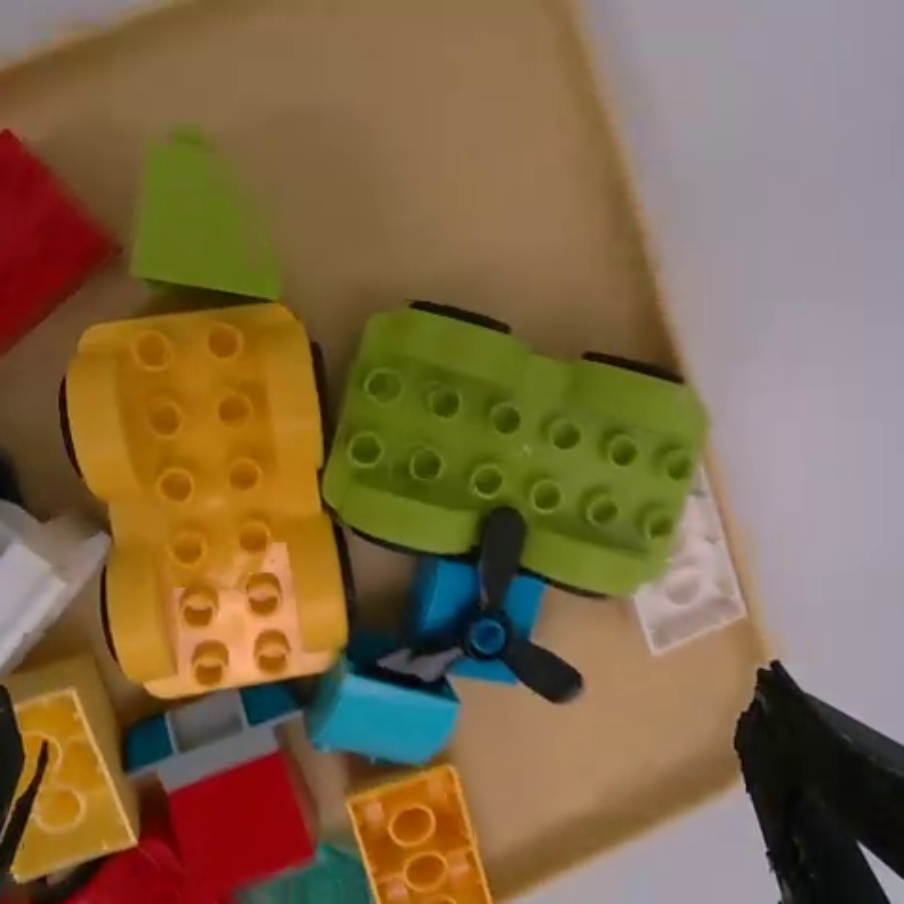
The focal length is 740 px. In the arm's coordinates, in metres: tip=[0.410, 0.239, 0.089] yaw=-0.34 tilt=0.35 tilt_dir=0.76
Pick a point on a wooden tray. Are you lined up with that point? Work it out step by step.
Wooden tray: pixel (411, 113)
Going straight down, the gripper lands at: (313, 548)
Gap right in the image ≈ 0.028 m
Gap up in the image ≈ 0.109 m
Image right, in the arm's axes = (cos(yaw), sin(yaw)) = (cos(-0.34), sin(-0.34)) = (0.943, -0.333)
Image up, in the arm's axes = (-sin(yaw), cos(yaw)) = (0.333, 0.943)
Move = gap right × image right + gap up × image up = 0.028 × (0.943, -0.333) + 0.109 × (0.333, 0.943) = (0.063, 0.093) m
Goal = tip + move = (0.410, 0.239) + (0.063, 0.093) = (0.473, 0.332) m
Length of the move = √(0.063² + 0.093²) = 0.112 m
Lined up (within 0.02 m)? 0.112 ≥ 0.02, so no
